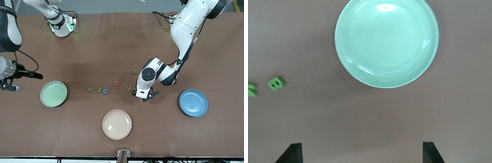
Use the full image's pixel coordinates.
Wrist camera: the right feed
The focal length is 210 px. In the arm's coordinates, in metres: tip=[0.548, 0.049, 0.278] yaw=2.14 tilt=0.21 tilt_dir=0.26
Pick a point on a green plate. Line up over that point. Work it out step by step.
Green plate: at (386, 36)
Going straight down, the gripper lands at: (378, 58)
Gap right in the image ≈ 0.018 m
Gap up in the image ≈ 0.047 m
Image right, in the arm's axes = (cos(yaw), sin(yaw)) = (cos(2.14), sin(2.14)) = (-0.539, 0.842)
Image up, in the arm's axes = (-sin(yaw), cos(yaw)) = (-0.842, -0.539)
Move = gap right * image right + gap up * image up = 0.018 * (-0.539, 0.842) + 0.047 * (-0.842, -0.539) = (-0.049, -0.010) m
New position = tip + move = (0.548, 0.049) + (-0.049, -0.010) = (0.499, 0.039) m
Distance to move = sqrt((-0.049)^2 + (-0.010)^2) = 0.050 m
Already lined up (within 0.02 m)? 0.050 >= 0.02, so no
